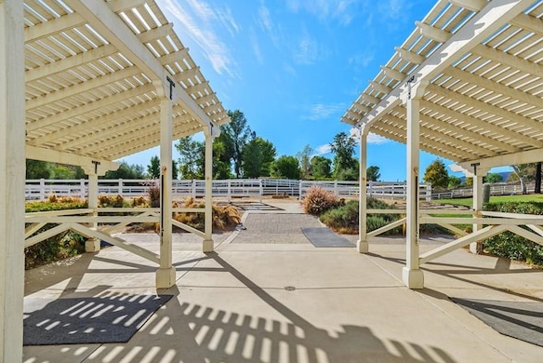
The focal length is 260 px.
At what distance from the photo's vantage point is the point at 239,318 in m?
2.92

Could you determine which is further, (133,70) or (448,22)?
(133,70)

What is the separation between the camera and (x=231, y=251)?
617cm

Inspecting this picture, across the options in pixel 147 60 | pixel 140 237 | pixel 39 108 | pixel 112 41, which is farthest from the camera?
pixel 140 237

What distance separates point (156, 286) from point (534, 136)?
7321 mm

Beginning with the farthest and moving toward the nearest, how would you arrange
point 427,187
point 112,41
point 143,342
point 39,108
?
point 427,187
point 39,108
point 112,41
point 143,342

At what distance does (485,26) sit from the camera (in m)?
2.60

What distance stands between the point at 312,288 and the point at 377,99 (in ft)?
12.7

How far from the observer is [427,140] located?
6241 mm

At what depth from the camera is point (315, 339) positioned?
249 cm

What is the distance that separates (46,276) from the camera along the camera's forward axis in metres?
4.61

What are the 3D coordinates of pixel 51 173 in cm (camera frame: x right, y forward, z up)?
(-2303, 2795, 83)

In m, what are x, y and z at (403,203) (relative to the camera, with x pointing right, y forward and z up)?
(7.77, 14.85, -1.29)

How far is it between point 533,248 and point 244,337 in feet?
19.9

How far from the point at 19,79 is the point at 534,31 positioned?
4.42 m

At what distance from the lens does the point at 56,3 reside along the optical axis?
9.00 feet

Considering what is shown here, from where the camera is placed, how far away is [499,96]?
156 inches

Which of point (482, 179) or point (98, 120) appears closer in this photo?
point (98, 120)

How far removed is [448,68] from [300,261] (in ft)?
13.6

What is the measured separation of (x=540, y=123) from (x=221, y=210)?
29.4 feet

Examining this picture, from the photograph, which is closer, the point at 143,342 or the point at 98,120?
the point at 143,342

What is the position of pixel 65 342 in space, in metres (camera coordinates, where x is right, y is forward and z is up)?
(-1.96, 2.54, -1.53)

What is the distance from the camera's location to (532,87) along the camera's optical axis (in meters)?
3.55
